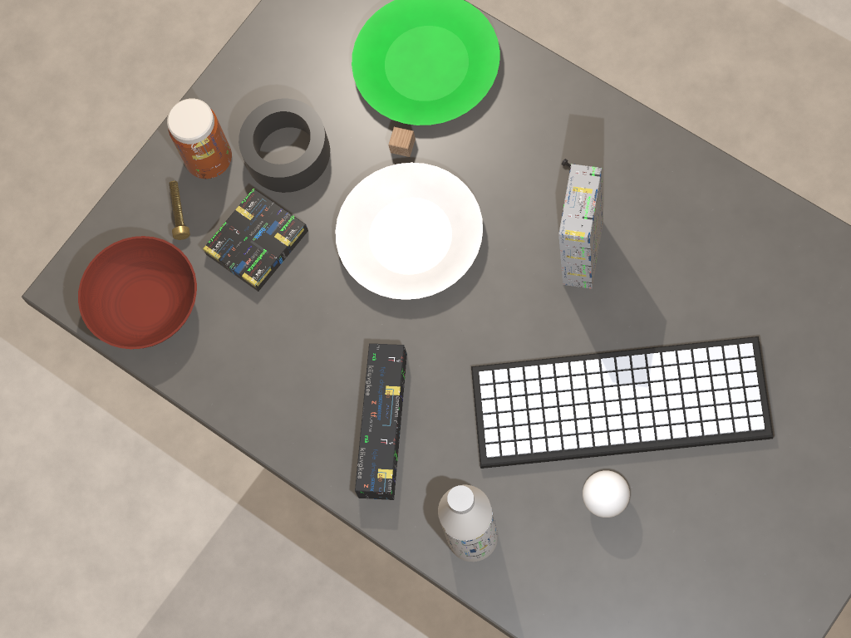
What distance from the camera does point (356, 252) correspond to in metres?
2.443

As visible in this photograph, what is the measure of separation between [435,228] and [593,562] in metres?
0.482

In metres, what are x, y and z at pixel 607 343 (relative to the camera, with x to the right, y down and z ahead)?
(0.228, 0.031, 2.380)

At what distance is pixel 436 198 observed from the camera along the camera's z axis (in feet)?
8.084

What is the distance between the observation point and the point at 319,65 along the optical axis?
2555 mm

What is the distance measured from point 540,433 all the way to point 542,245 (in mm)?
256

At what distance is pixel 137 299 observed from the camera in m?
2.459

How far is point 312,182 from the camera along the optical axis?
98.19 inches

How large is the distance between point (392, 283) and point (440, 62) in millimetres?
323

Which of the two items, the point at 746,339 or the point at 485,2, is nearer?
the point at 746,339

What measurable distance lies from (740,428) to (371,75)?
2.236ft

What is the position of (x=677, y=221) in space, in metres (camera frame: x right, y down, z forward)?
(0.322, -0.125, 2.428)

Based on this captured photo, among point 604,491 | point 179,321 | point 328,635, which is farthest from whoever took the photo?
point 328,635

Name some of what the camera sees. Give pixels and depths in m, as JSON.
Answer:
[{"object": "box", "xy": [381, 422], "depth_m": 2.336}]

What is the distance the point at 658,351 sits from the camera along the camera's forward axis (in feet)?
7.728

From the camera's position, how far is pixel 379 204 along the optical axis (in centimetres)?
246.9

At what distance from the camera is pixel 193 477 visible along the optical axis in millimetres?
3263

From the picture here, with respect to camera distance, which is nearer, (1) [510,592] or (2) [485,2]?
(1) [510,592]
